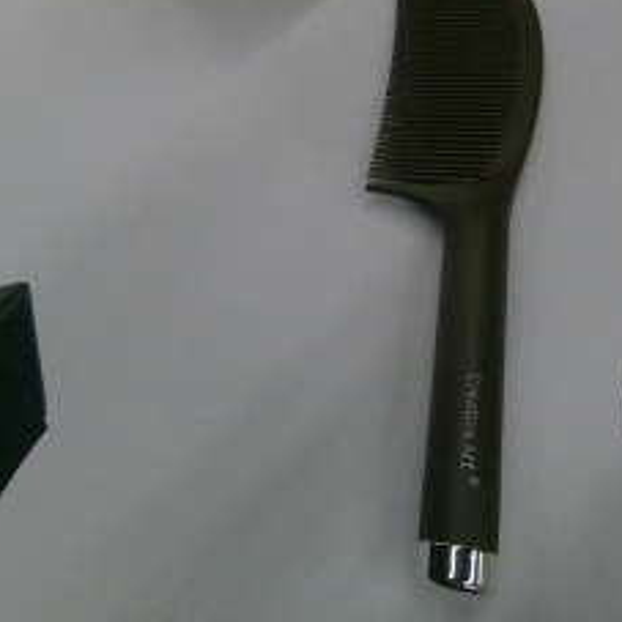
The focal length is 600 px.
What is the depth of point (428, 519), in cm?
14.6
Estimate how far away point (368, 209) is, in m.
0.199
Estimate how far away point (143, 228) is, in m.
0.208
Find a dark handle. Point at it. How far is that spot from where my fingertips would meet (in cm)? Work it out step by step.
Where the fingertips would meet: at (324, 304), depth ≈ 11.2 cm
Dark handle: at (461, 453), depth ≈ 14.9 cm
Ahead = object depth − fingertip depth = 14.9 − 11.2 = 3.7 cm
Right of the fingertips ≈ 3.8 cm
Down from the fingertips ≈ 3.8 cm
Straight-line distance = √(ahead² + right² + down²) = √(3.7² + 3.8² + 3.8²) = 6.5 cm
